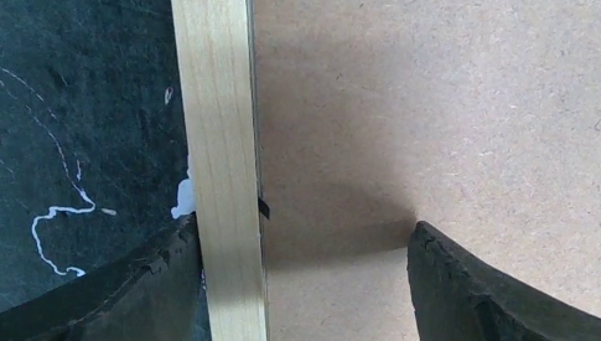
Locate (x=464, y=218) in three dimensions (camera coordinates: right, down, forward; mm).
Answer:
(48, 14, 155)

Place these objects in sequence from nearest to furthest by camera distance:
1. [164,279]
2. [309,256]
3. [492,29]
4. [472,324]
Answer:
[472,324] < [164,279] < [492,29] < [309,256]

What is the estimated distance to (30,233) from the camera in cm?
14.4

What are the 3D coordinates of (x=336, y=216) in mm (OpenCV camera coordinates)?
(10, 13, 151)

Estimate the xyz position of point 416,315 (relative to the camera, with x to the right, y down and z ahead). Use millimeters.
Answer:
(30, 37, 135)

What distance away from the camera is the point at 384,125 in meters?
0.14

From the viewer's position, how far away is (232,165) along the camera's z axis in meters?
0.12

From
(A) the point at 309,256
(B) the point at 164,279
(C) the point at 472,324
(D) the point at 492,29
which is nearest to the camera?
(C) the point at 472,324

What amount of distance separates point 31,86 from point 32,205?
0.03 metres

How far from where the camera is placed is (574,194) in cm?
15.4

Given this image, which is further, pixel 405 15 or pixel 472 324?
pixel 405 15

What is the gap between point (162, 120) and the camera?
0.445ft

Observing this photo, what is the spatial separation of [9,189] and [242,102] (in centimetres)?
6.8

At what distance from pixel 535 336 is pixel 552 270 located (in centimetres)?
10.8

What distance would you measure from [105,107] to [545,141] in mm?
117

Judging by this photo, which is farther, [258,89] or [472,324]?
[258,89]

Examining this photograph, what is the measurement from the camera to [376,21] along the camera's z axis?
0.13 metres

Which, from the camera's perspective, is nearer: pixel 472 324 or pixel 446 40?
pixel 472 324

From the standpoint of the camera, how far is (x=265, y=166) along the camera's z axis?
0.14 metres

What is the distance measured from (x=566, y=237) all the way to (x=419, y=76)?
7.2 cm

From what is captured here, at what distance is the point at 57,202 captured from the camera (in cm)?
14.2

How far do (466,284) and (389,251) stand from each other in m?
0.06

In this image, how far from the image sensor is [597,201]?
0.512ft
